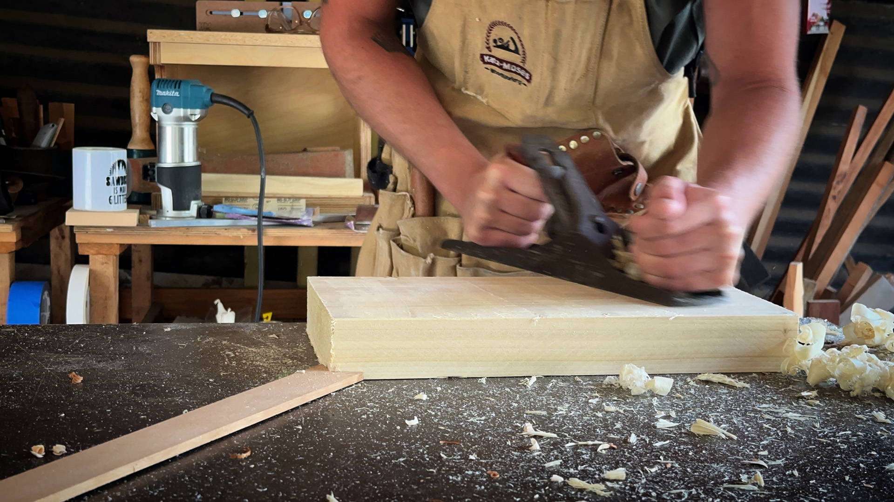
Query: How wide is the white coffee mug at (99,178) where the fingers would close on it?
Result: 8.1 cm wide.
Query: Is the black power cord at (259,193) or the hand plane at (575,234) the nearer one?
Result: The nearer one is the hand plane.
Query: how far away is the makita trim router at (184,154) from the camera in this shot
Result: Roughly 179.8 cm.
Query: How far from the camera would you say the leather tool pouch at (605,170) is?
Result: The camera is 123.7 cm from the leather tool pouch at (605,170).
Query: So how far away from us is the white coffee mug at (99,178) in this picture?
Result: It's roughly 174.6 cm from the lens.
